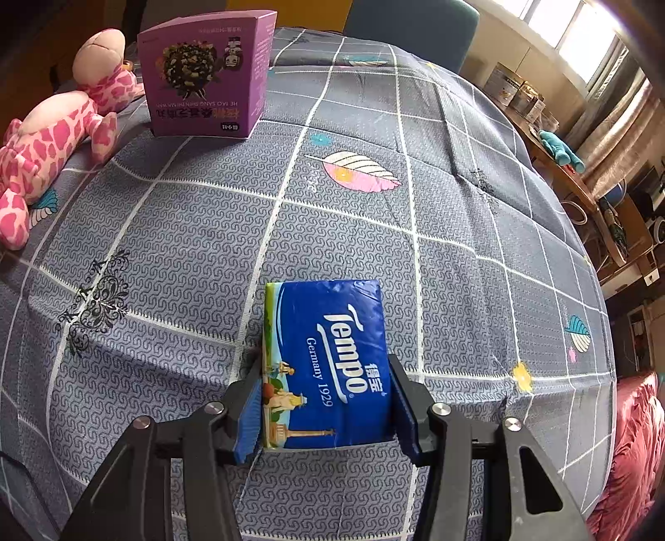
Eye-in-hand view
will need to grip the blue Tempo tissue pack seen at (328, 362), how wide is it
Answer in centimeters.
5.1 cm.
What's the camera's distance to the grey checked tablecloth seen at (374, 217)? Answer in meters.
0.184 m.
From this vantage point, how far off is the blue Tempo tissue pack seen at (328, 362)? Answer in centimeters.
9.8 cm.
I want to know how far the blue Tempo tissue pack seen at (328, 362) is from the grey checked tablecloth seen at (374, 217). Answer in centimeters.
12.5 cm.
